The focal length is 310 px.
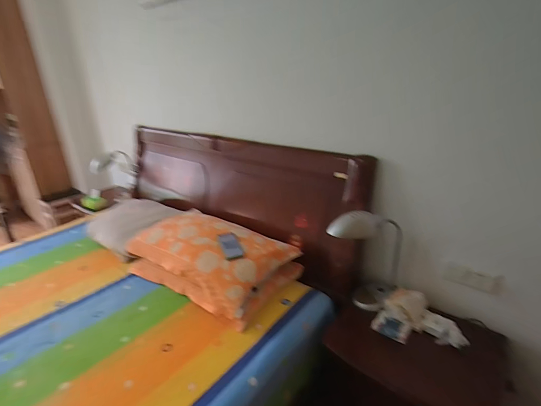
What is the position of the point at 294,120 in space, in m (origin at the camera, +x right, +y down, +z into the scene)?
(0.150, -0.506, 1.893)

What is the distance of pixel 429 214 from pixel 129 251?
1278mm

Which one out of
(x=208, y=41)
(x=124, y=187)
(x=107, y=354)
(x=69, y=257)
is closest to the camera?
(x=107, y=354)

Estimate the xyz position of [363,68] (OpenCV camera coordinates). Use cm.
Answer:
(44.4, -64.5, 146.9)

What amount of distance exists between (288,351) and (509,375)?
2.530 ft

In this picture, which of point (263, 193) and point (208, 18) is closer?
point (263, 193)

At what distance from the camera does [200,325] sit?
3.653ft

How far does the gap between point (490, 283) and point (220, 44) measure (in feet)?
5.863

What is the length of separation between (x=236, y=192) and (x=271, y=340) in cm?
80.8

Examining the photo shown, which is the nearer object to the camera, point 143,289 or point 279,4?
point 143,289

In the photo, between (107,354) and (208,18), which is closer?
(107,354)

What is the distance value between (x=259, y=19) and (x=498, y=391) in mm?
2013

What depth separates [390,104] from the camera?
1.332m

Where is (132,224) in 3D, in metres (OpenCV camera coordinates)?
(-0.728, 0.112, 1.620)

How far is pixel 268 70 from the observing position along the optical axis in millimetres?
1809

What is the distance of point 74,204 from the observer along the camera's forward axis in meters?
2.303

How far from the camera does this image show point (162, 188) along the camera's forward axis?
7.173ft

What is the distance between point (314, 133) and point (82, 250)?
1.490 m

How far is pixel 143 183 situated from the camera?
2200 millimetres

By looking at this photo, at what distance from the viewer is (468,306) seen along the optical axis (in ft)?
3.854

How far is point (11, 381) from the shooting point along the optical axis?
967 mm

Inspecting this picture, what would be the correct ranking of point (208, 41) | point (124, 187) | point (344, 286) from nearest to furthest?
point (344, 286), point (208, 41), point (124, 187)

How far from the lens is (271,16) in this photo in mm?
1670
